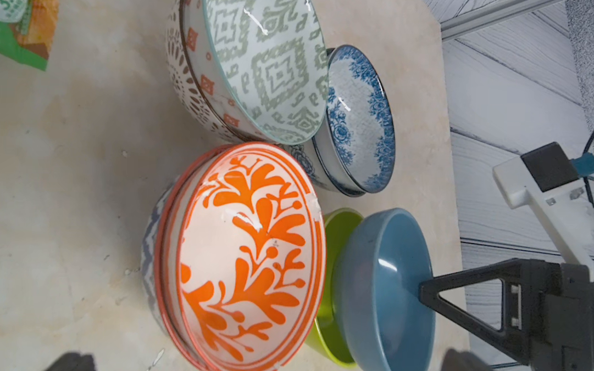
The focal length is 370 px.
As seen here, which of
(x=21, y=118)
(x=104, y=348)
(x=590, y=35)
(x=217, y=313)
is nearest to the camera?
(x=21, y=118)

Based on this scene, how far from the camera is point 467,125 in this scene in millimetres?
821

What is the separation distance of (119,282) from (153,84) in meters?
0.116

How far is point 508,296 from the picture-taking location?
28.1cm

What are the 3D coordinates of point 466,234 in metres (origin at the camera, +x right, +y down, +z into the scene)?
(0.340, 0.089, 0.818)

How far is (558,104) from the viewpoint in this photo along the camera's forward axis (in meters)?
0.735

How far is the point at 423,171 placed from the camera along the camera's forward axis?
2.109ft

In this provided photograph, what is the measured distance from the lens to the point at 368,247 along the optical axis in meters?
0.270

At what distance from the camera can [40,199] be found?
0.171m

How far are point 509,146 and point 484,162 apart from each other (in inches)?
2.04

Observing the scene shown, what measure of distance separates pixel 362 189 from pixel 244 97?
11.5 cm

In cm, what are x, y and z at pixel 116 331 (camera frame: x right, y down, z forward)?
(-10.0, 7.5, 20.0)

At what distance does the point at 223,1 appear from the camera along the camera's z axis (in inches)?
9.07

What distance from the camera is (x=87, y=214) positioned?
189mm

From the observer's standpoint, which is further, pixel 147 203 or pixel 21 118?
pixel 147 203

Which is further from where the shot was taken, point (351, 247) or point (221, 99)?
point (351, 247)

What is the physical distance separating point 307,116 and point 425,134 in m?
0.479

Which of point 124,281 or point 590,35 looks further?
point 590,35

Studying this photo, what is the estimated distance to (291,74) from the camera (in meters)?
0.266

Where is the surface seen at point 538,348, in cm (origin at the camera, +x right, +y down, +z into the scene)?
(14.4, 9.0, 25.2)

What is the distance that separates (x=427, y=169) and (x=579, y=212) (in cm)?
39.6

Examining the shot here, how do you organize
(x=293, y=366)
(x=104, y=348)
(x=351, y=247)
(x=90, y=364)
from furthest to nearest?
(x=293, y=366), (x=351, y=247), (x=104, y=348), (x=90, y=364)

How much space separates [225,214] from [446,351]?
0.542 meters
